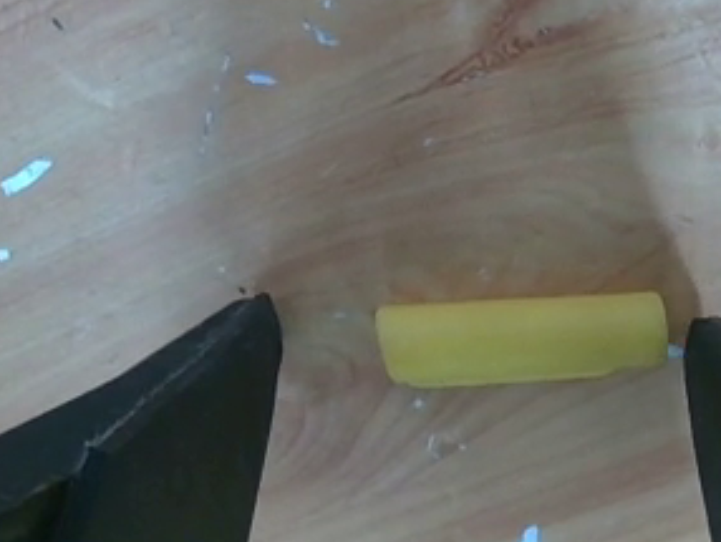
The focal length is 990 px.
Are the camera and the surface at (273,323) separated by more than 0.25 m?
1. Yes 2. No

2

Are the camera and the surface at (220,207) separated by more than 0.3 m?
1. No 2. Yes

1

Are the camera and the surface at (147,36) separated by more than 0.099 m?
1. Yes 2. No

1

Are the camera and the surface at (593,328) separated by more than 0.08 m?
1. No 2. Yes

2

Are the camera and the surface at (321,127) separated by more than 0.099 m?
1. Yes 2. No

1

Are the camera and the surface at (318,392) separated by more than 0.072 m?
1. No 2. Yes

2

